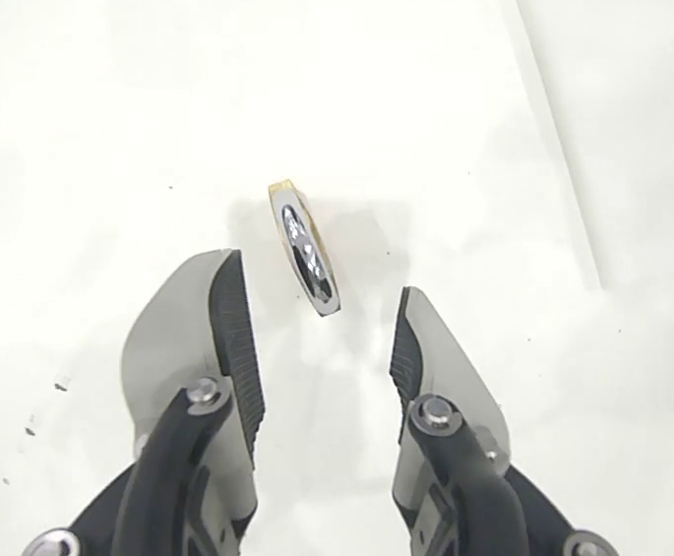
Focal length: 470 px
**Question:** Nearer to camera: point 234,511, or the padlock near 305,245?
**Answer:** point 234,511

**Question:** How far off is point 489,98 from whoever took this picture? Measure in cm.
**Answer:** 17.6 cm

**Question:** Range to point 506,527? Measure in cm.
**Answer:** 6.9 cm

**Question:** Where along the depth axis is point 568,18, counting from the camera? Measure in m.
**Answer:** 0.173 m

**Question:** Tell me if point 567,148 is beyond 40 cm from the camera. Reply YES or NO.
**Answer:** NO

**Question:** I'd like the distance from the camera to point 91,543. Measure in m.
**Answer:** 0.070 m

